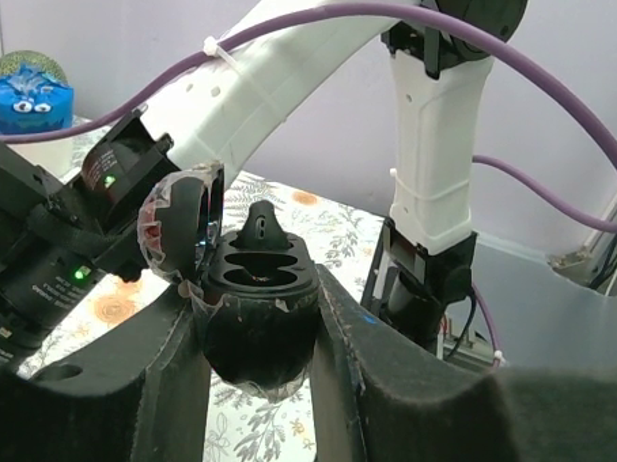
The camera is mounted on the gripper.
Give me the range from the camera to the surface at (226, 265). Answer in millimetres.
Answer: 124 mm
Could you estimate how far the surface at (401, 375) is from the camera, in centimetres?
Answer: 7.5 cm
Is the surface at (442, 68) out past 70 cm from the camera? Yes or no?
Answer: No
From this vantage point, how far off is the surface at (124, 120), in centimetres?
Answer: 32.3 cm
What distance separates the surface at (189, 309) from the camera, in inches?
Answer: 4.2 in
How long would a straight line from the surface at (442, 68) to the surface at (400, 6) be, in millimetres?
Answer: 76 mm
